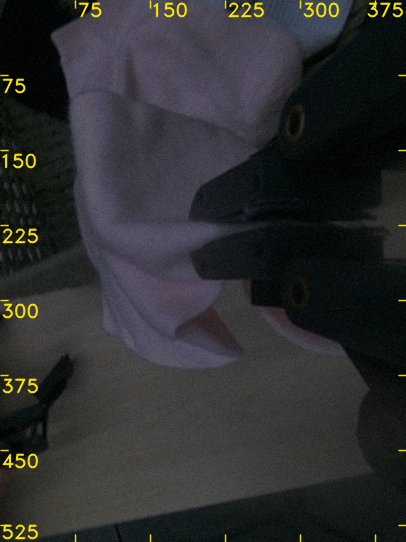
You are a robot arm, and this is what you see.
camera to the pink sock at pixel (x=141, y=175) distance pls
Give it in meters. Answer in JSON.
{"value_m": 0.129}
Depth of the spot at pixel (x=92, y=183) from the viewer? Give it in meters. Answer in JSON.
{"value_m": 0.118}
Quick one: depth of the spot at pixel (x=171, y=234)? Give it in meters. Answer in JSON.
{"value_m": 0.113}
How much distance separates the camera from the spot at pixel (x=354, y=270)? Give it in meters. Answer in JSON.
{"value_m": 0.059}
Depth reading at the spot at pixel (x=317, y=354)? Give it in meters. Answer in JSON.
{"value_m": 0.308}
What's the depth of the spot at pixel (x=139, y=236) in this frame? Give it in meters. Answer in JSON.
{"value_m": 0.115}
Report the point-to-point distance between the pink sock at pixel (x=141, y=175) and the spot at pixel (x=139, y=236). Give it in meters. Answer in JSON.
{"value_m": 0.023}
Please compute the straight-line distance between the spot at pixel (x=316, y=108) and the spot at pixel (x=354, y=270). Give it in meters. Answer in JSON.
{"value_m": 0.026}
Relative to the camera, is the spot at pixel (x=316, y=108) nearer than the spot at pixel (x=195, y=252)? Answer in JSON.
{"value": true}
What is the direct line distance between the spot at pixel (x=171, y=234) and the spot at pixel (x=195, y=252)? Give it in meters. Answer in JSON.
{"value_m": 0.008}
